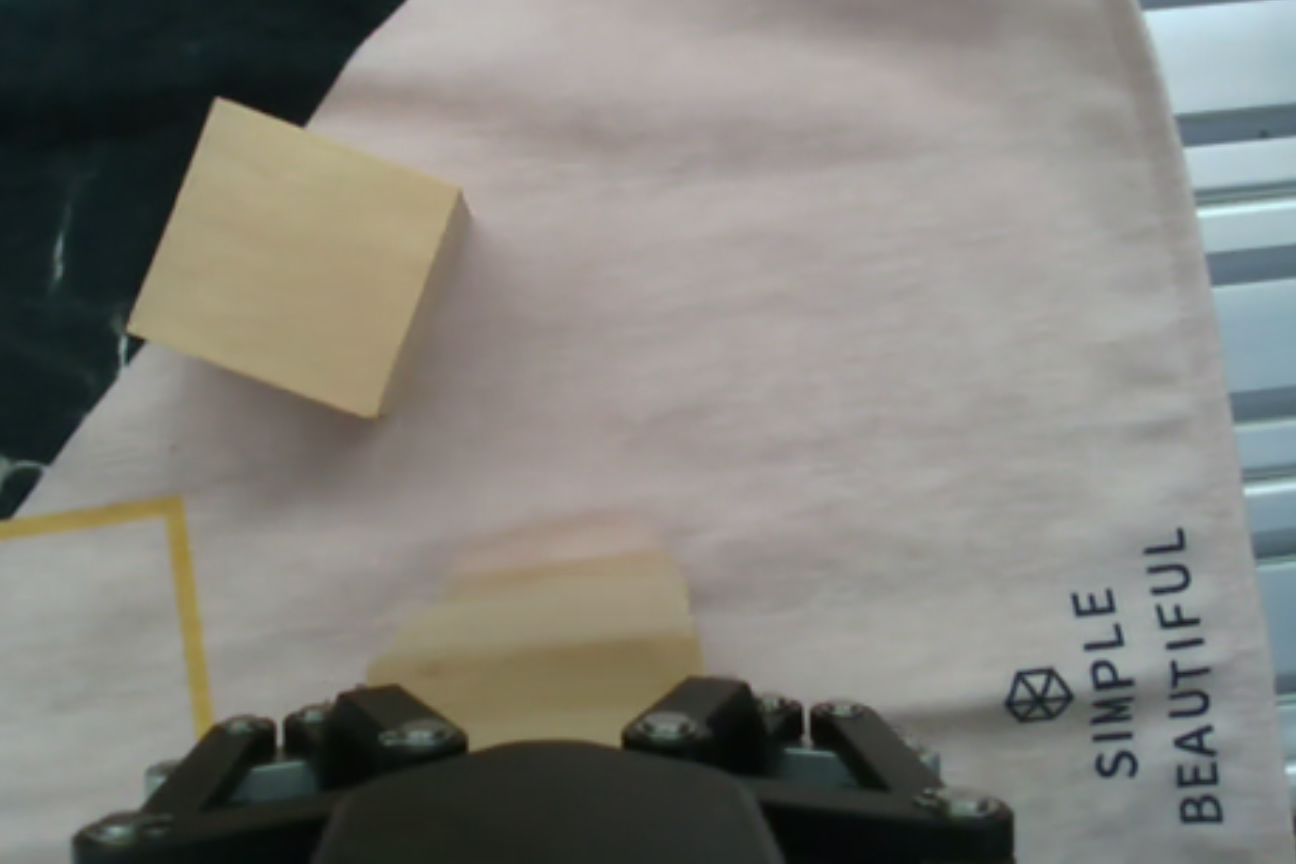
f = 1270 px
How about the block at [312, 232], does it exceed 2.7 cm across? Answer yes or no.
Yes.
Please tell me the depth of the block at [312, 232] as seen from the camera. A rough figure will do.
29 cm.
